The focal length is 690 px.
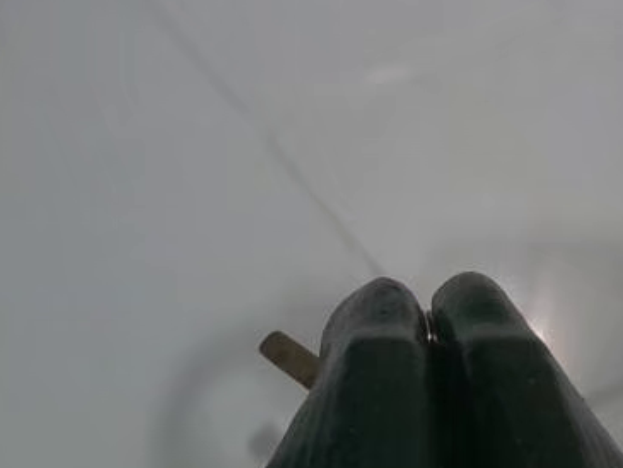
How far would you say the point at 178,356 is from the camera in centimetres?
13.9

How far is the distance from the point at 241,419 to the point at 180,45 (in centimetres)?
11.3

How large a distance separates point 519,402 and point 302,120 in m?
0.123

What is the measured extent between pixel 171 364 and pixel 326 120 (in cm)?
7.3

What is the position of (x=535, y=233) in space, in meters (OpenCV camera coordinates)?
(0.049, 0.000, 0.149)

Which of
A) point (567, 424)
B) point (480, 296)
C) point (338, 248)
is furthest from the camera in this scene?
point (338, 248)

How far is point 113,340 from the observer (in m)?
0.142

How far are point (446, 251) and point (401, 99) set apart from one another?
0.159 feet

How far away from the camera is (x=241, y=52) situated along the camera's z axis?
0.639ft

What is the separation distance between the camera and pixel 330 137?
6.79 inches

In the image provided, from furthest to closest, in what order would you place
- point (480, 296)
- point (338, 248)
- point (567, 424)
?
point (338, 248) → point (480, 296) → point (567, 424)

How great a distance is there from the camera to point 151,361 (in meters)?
0.139

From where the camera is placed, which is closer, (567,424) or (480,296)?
(567,424)

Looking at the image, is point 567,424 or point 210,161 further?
point 210,161

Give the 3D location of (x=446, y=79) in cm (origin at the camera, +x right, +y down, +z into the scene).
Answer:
(3.5, -4.0, 18.3)

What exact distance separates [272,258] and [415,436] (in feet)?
0.303

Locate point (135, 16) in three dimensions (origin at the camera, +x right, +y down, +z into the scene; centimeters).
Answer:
(-5.0, -6.3, 20.9)

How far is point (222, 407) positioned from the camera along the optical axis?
131 millimetres

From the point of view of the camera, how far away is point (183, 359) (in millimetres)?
138

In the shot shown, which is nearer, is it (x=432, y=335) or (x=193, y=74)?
(x=432, y=335)

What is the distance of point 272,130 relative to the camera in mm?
176

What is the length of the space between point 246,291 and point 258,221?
0.019 m

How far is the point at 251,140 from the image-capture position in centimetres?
17.4
